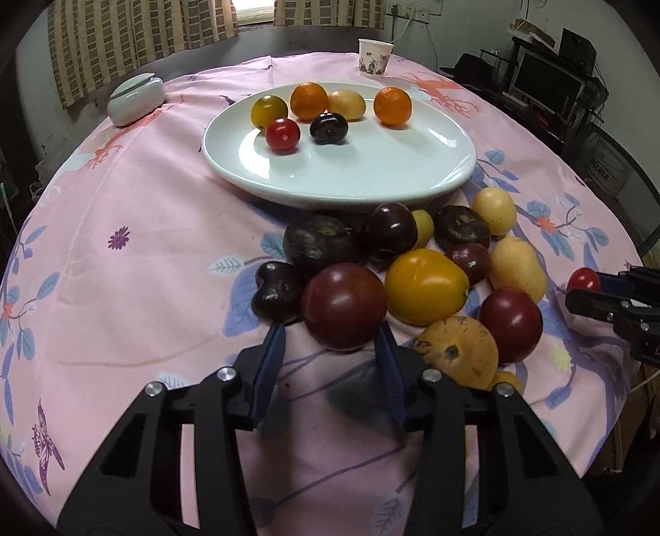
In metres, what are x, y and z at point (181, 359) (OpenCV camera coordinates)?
(-0.079, 0.052, 0.111)

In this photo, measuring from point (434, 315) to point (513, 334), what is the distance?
1.70 inches

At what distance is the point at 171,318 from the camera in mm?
125

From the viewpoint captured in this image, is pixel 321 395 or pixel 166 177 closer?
pixel 321 395

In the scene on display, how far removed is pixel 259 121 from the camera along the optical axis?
0.218 meters

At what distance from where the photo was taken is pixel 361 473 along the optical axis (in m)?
0.080

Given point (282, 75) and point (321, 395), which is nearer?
point (321, 395)

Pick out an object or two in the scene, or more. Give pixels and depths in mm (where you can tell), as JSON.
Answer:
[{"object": "white lidded jar", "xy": [136, 101]}, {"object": "dark red tomato", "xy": [345, 311], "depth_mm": 97}, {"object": "paper cup", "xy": [374, 57], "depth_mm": 370}, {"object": "white oval plate", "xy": [350, 173], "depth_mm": 195}]

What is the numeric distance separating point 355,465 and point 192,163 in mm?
272

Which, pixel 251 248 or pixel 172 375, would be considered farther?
pixel 251 248

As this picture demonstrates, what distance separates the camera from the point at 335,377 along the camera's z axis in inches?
4.35

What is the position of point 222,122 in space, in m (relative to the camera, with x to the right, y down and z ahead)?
(-0.108, -0.141, 0.211)

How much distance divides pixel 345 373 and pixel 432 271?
6.2 cm

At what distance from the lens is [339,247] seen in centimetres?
13.0

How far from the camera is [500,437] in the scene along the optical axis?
4.5 centimetres

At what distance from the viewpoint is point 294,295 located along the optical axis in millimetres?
120

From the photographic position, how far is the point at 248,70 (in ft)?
1.453

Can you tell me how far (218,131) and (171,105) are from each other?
0.991 feet
